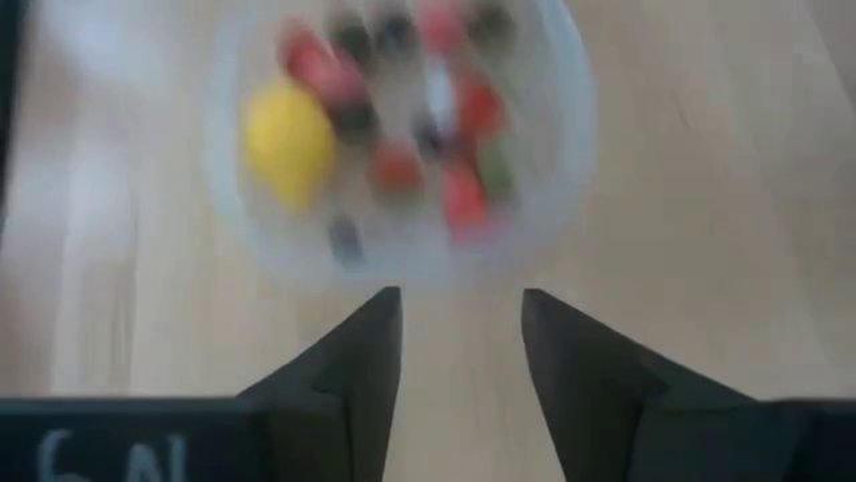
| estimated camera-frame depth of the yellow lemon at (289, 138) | 20.1 cm |
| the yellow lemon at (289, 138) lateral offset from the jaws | 7.5 cm left |
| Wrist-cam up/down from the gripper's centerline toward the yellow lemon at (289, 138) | up |
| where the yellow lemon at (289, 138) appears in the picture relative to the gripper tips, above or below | above |
